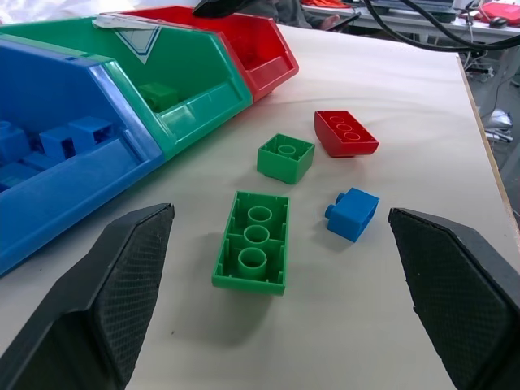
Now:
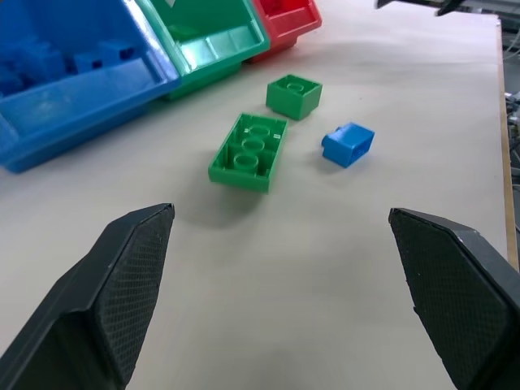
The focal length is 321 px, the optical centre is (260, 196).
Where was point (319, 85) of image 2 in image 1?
[312, 146]
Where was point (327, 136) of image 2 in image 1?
[330, 208]
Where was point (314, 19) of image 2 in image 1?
[291, 66]
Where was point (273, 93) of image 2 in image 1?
[264, 158]
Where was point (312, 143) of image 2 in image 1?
[313, 212]
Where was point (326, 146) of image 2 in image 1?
[331, 219]
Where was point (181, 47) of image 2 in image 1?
[161, 118]
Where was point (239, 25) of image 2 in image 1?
[219, 83]
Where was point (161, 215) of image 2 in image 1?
on the gripper
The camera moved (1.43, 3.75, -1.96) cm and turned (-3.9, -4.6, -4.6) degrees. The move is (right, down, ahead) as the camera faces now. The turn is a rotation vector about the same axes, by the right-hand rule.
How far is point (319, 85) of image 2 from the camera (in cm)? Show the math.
Same point in image 1: (312, 146)
Lens distortion: small
With the camera's turn undone = (312, 146) rotated by (3.9, 4.6, 4.6) degrees = (345, 128)
Shift in y = 128 − 85 = 43 px
Pixels from centre = 128 − 196 = -68 px
Depth = (focal length × move down − pixels from centre × move ahead) ÷ shift = (321 × 3.75 − (-68) × (-1.96)) ÷ 43 = (1203.75 − 133.28) ÷ 43 = 1070.47 ÷ 43 = 24.9 cm
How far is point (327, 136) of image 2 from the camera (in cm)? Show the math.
Same point in image 1: (330, 208)
Lens distortion: small
With the camera's turn undone = (330, 208) rotated by (3.9, 4.6, 4.6) degrees = (357, 193)
Shift in y = 193 − 136 = 57 px
Pixels from centre = 193 − 196 = -3 px
Depth = (focal length × move down − pixels from centre × move ahead) ÷ shift = (321 × 3.75 − (-3) × (-1.96)) ÷ 57 = (1203.75 − 5.88) ÷ 57 = 1197.87 ÷ 57 = 21.0 cm
